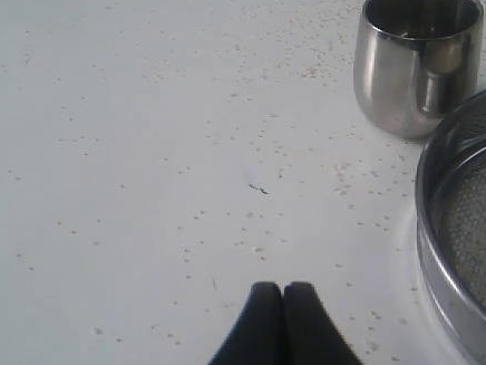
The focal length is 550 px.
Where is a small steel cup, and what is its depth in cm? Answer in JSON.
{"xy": [417, 55], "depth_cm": 29.2}
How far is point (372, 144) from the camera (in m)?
0.342
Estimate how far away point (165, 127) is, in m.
0.368
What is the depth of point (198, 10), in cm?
48.7
